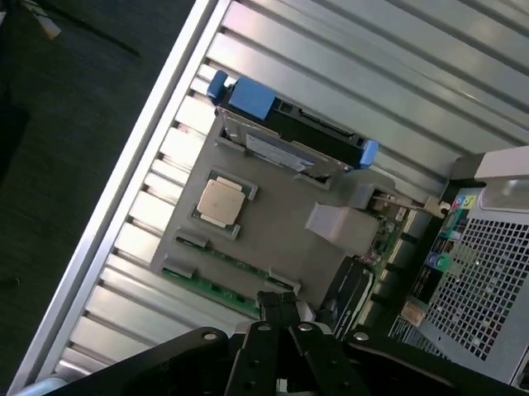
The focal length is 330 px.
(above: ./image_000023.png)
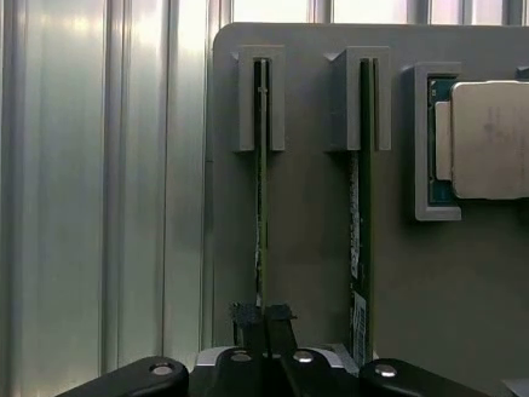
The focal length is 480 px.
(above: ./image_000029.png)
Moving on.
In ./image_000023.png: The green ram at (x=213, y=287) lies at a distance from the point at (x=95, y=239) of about 14.6 cm.
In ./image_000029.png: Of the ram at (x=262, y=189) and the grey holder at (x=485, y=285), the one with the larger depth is the grey holder.
